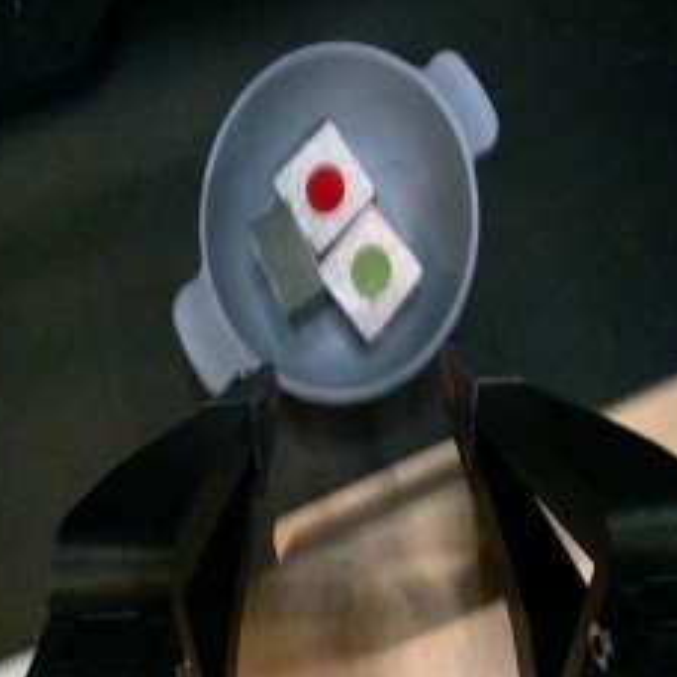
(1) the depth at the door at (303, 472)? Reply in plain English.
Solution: I'd need a view that shows the door, and this one doesn't.
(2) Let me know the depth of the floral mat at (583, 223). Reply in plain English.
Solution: I don't see any floral mat in this image.
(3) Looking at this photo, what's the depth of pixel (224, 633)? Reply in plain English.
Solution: The depth is 10.1 centimetres.
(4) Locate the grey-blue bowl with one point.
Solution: (253, 126)
